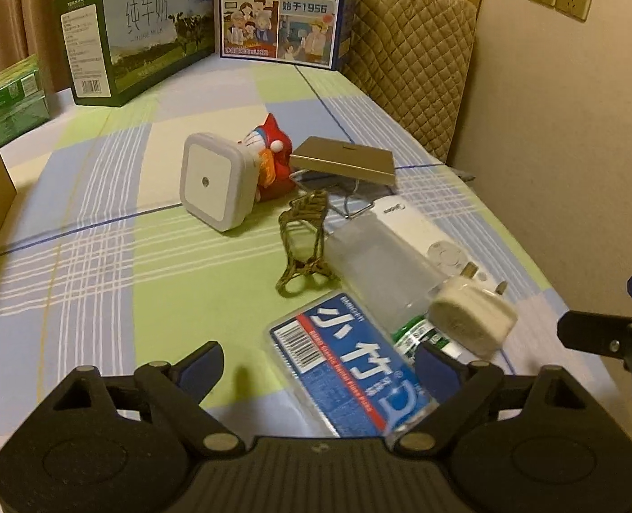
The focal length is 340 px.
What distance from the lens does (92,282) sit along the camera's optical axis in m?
0.210

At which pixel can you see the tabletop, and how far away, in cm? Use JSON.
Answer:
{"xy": [148, 266], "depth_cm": 22.3}

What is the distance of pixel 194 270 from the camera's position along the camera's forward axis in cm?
22.4

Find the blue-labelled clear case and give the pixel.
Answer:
(347, 365)

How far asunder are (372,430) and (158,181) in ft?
0.907

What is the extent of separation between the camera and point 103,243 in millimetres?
234

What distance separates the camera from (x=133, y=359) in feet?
0.579

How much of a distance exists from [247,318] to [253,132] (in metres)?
0.157

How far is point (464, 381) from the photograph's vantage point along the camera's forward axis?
93 millimetres

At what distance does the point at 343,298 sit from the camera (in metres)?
0.180

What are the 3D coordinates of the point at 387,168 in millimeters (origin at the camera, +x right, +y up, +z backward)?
(60, 74, -271)

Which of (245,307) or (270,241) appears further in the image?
(270,241)

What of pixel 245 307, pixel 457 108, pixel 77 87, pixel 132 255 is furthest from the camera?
pixel 457 108

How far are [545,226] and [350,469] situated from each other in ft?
2.748

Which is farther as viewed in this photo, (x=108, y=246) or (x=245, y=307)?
(x=108, y=246)

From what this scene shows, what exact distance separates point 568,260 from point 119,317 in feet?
2.765

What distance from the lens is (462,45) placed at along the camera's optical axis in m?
0.630

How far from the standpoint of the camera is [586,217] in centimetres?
55.7

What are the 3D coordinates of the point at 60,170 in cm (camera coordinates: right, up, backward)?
(-29.5, 10.1, -29.6)
